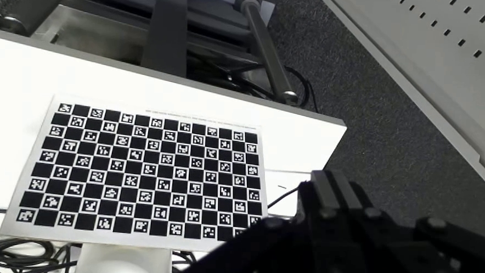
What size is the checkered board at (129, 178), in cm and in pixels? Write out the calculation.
Actual size ~ 29.8 cm
Edge pixels: (24, 167), (264, 193)
Size in the image = sqrt((264 - 24)**2 + (193 - 167)**2) = 241 px
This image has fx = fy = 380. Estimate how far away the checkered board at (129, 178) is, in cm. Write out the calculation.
Distance from the camera = focal length * actual size / size in the image = 380 * 29.8 / 241 = 47.0 cm
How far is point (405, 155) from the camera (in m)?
1.765
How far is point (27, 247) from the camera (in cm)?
70.6
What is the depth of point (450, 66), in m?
0.538
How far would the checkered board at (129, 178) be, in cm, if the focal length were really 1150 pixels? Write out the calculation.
Distance from the camera = focal length * actual size / size in the image = 1150 * 29.8 / 241 = 142.2 cm
